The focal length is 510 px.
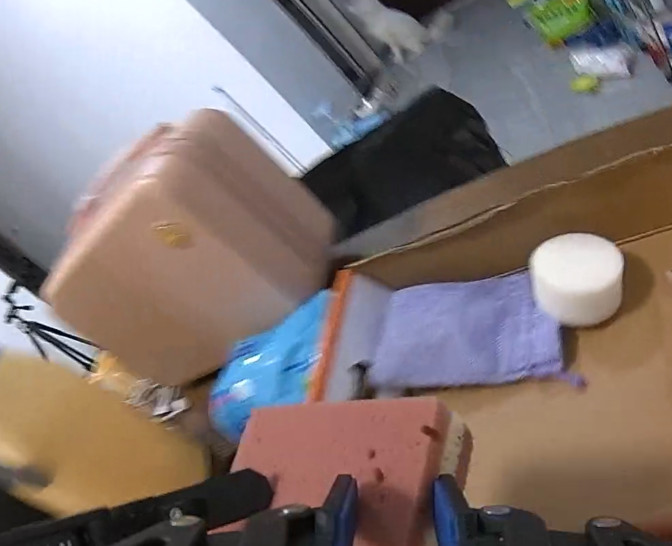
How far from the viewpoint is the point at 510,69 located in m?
2.418

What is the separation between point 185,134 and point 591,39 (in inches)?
91.73

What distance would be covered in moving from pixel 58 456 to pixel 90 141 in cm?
308.1

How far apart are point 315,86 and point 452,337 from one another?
9.628ft

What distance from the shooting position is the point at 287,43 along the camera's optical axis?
2937 millimetres

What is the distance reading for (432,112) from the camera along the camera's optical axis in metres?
1.024

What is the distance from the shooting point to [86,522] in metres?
0.122

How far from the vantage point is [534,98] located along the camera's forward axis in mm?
2071

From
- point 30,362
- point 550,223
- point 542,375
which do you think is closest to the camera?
point 542,375

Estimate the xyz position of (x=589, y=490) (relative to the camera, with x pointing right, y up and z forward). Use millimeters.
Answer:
(135, -113, 228)

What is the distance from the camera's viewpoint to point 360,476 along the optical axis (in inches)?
5.75

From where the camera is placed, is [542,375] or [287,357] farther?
[287,357]

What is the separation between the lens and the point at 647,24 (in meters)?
1.500

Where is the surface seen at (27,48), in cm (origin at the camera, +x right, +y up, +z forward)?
(-190.1, 146.7, 247.9)

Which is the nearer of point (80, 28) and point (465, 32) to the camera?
point (80, 28)

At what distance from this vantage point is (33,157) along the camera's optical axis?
3097 millimetres

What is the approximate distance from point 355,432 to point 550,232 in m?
0.237

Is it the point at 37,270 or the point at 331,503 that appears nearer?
the point at 331,503

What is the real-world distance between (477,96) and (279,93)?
103.1 centimetres

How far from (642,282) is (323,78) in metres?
3.103

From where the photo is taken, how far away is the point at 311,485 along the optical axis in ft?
0.503

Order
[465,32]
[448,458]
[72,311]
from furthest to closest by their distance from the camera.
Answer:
[465,32] > [72,311] > [448,458]

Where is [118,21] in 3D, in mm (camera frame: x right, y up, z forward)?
(-1198, 1416, 2354)
